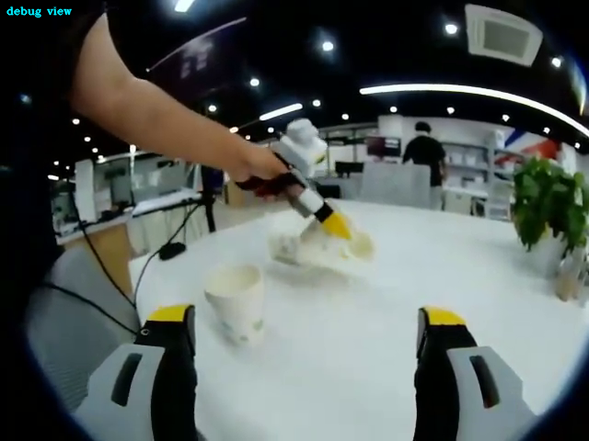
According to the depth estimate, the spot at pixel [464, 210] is 79.2 inches from the camera.
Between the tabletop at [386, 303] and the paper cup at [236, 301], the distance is 9.3 inches.
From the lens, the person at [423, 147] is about 72.7 inches away.
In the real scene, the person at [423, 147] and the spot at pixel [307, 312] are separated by 92.0 inches, point to point.
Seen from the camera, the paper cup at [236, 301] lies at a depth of 7.0 inches.
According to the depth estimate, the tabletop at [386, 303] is 11.1 inches from the camera.
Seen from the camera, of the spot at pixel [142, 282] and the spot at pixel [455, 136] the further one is the spot at pixel [455, 136].
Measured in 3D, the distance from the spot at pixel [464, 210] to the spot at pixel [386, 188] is 74.8 inches.
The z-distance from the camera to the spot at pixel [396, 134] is 174.7 inches.
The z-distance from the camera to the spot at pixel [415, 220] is 29.2 inches.
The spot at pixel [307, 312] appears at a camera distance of 11.0 inches.
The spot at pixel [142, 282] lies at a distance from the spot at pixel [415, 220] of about 37.9 inches.
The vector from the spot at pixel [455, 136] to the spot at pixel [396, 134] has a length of 64.5 inches.
